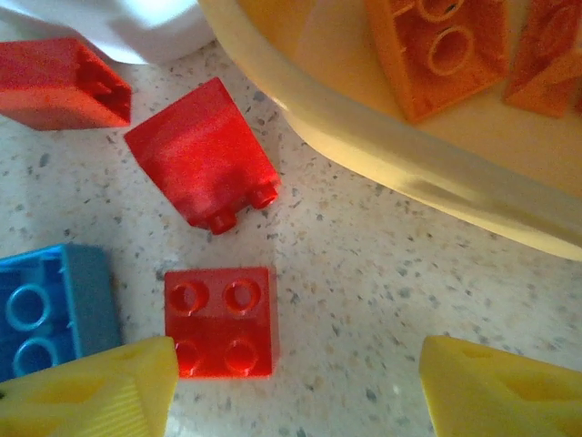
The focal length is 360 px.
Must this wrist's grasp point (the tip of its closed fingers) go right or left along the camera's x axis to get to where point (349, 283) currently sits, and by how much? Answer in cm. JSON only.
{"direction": "right", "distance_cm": 1.8}

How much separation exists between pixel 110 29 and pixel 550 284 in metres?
0.157

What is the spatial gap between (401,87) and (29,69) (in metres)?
0.110

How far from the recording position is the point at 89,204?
13.0 centimetres

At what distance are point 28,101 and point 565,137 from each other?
0.171 m

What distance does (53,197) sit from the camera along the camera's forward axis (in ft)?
0.432

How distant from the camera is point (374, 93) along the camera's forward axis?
0.120 m

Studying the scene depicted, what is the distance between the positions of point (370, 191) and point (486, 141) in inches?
1.61

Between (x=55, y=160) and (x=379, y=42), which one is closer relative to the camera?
(x=379, y=42)

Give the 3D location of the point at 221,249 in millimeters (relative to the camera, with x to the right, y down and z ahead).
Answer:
(-25, 10, 125)

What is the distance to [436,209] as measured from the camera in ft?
0.392

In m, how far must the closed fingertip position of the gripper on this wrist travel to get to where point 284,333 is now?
0.027

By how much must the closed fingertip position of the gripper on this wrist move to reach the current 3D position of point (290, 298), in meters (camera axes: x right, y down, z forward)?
(-0.002, -0.009, 0.028)

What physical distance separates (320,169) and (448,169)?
7.2 cm

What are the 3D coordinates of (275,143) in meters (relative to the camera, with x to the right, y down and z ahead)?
(-0.006, -0.028, 0.127)

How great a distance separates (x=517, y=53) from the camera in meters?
0.115

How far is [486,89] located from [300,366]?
0.111m

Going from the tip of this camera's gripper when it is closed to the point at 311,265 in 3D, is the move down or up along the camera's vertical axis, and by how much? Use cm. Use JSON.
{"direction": "up", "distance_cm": 2.0}

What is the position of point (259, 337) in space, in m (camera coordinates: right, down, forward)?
(-0.009, 0.032, 0.100)

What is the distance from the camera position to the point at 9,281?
0.360 ft

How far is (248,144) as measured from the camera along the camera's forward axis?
103 millimetres

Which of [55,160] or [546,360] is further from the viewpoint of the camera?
[55,160]

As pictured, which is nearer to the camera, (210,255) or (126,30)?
(126,30)

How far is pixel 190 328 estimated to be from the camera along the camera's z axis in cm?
10.0

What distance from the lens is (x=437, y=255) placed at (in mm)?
118
